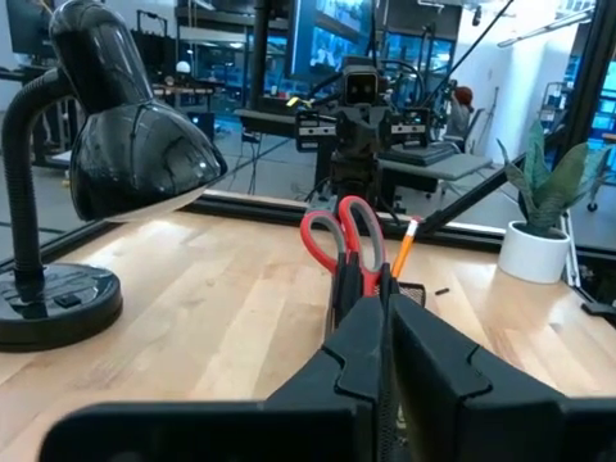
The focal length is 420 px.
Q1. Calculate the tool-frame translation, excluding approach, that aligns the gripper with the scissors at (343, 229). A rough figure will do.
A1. It's 1 cm left and 6 cm down.

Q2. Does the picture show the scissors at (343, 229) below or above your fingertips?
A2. In the picture, the scissors at (343, 229) is above the fingertips.

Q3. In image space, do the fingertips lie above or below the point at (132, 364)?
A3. In the picture, the fingertips are above the point at (132, 364).

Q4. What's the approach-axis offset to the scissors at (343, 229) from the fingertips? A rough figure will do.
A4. 24 cm along the approach axis.

